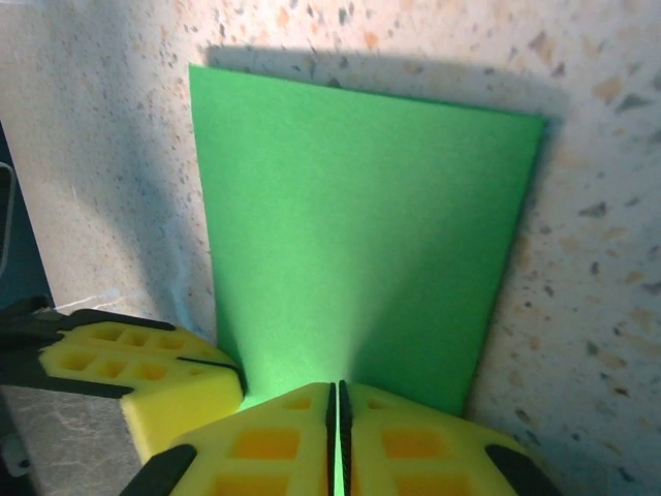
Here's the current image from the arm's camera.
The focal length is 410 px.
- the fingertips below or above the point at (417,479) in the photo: above
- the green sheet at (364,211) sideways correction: 0.5 cm right
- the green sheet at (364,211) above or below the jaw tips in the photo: above
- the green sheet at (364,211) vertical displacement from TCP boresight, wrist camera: 4.4 cm up
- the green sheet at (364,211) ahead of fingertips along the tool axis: 0.7 cm
